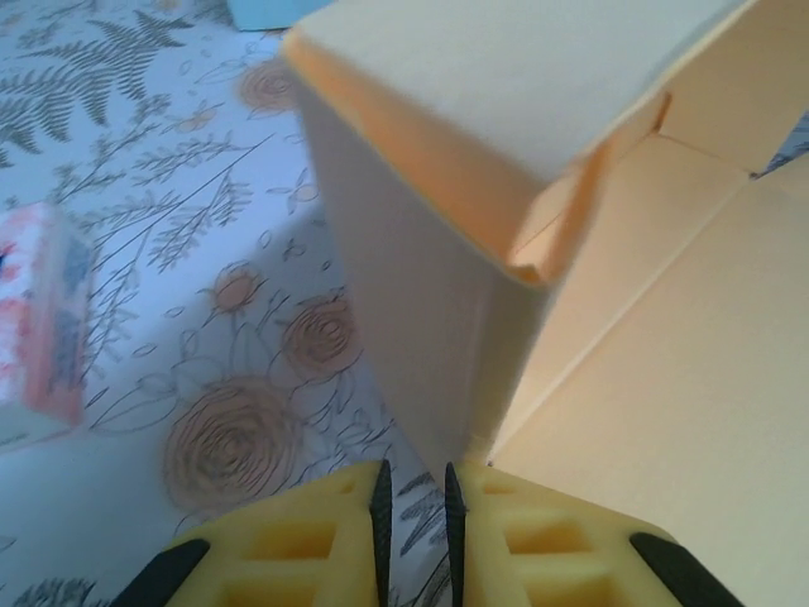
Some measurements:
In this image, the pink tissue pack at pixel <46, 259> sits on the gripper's left.
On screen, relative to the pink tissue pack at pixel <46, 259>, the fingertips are lower.
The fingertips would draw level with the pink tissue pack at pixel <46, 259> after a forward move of 0.07 m.
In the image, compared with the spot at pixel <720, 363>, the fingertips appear lower.
